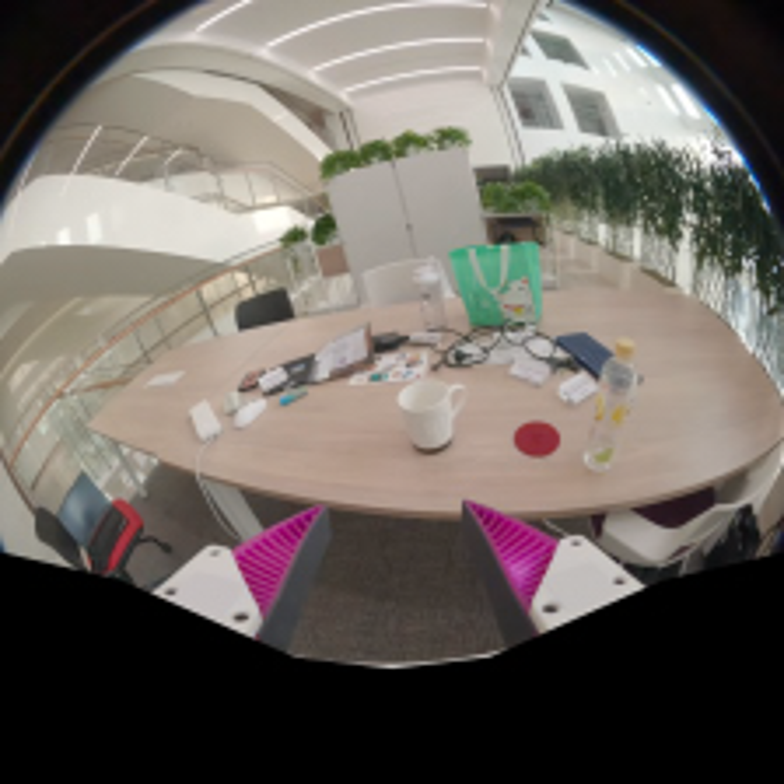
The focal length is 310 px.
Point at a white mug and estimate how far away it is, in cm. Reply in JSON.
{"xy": [432, 414], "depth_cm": 50.5}
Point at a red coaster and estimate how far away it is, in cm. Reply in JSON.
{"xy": [537, 439], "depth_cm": 51.4}
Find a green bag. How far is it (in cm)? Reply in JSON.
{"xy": [498, 278], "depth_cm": 82.3}
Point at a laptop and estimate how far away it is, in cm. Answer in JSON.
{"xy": [337, 362], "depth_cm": 93.4}
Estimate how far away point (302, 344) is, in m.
1.18
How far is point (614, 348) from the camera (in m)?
0.68
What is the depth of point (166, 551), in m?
1.19
